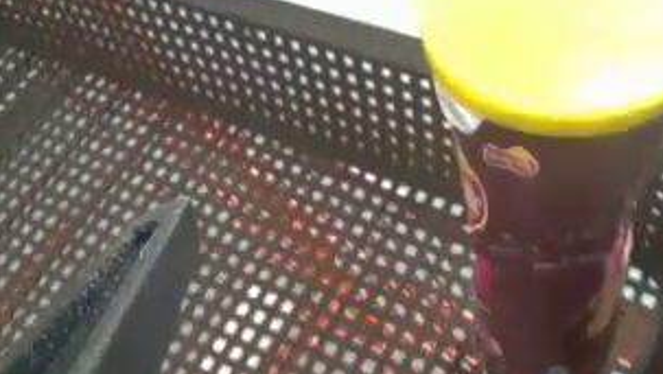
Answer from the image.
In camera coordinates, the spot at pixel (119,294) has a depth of 105 millimeters.
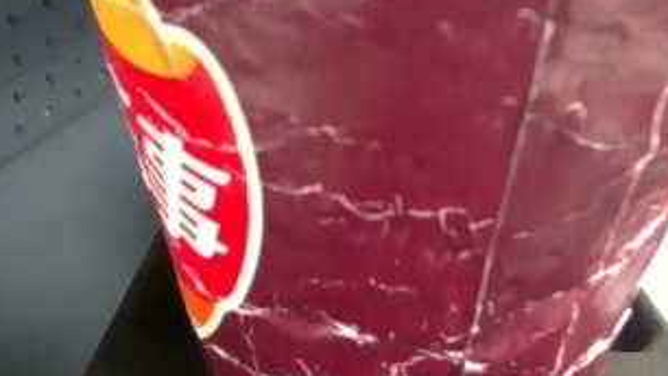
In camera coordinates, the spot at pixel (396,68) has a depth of 42 millimeters.
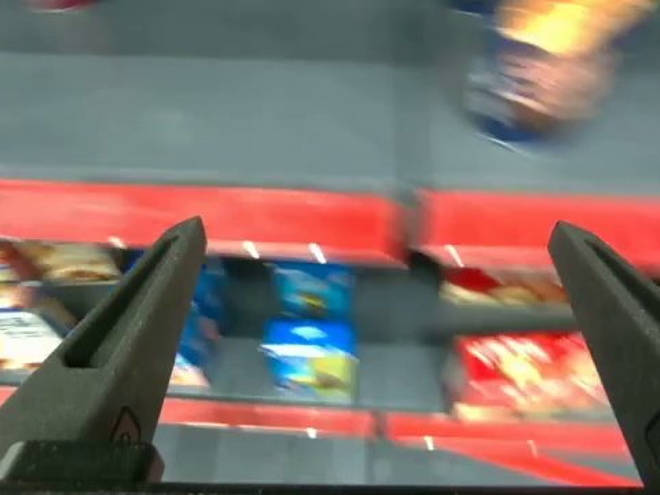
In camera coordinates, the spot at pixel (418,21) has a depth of 379 millimeters.
